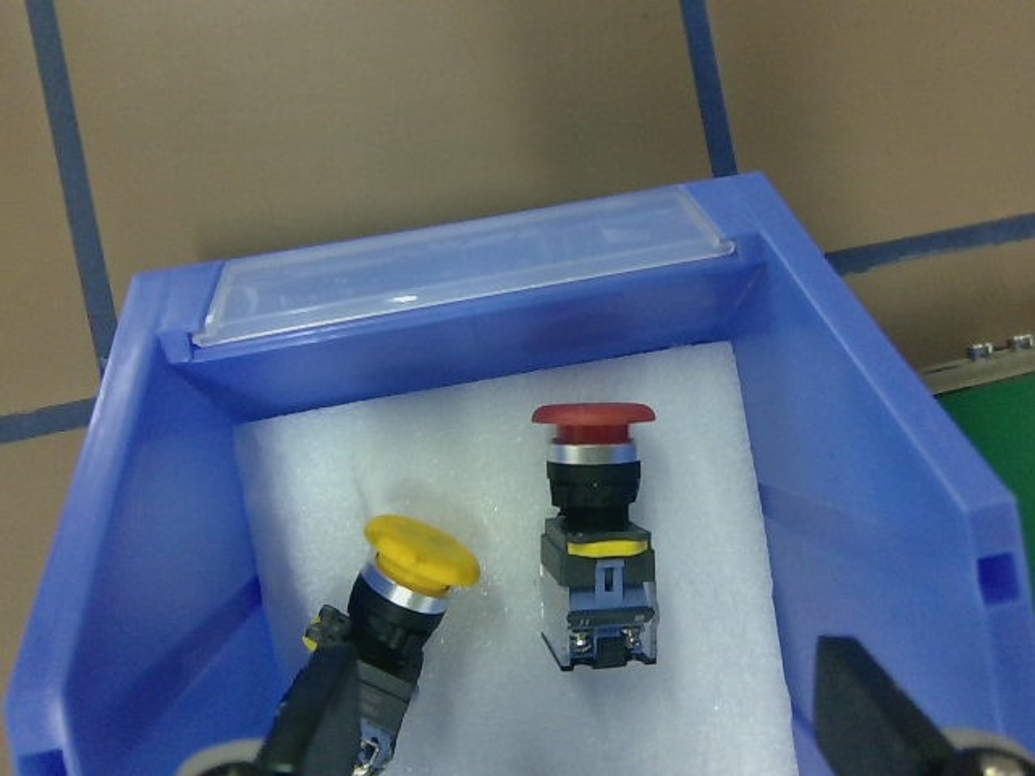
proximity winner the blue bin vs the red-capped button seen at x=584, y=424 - the blue bin
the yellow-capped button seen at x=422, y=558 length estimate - 36 mm
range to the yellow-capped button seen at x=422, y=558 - 216 mm
